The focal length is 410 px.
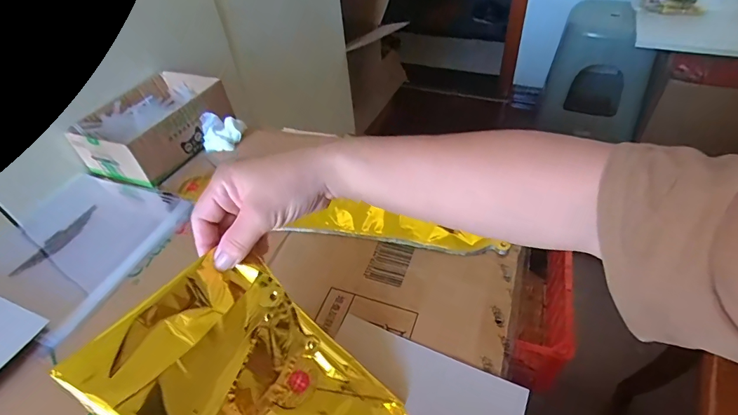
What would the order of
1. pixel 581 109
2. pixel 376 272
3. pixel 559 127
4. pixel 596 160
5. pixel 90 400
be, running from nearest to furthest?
pixel 90 400 → pixel 596 160 → pixel 376 272 → pixel 581 109 → pixel 559 127

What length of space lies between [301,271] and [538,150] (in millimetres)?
282

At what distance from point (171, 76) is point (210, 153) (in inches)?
6.34

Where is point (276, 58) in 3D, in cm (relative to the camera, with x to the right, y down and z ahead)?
(-33.2, -53.2, 145.2)

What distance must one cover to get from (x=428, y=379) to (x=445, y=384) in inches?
0.59

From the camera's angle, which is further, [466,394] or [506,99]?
[506,99]

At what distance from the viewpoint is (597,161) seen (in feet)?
0.905

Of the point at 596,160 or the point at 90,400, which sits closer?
the point at 90,400

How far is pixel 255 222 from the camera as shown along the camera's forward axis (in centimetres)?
28.6

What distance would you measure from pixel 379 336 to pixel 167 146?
0.394m

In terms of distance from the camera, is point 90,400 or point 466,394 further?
point 466,394

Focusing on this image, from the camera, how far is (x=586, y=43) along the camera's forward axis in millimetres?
1582

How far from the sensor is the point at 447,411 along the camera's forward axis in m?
0.333

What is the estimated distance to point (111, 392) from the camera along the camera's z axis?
0.241 meters

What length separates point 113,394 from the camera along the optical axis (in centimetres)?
24.2

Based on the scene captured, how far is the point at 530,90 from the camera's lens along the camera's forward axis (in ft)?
6.782

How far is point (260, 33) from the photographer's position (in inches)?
54.76

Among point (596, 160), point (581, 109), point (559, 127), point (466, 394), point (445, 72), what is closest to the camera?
point (596, 160)

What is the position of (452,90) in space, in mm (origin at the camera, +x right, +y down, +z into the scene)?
(482, -681, 2358)

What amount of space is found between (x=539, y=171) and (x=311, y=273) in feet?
0.889

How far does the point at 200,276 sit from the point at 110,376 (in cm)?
7.9

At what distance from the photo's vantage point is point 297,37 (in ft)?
4.481

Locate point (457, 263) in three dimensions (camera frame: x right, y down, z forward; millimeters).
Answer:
(92, 58, 422)
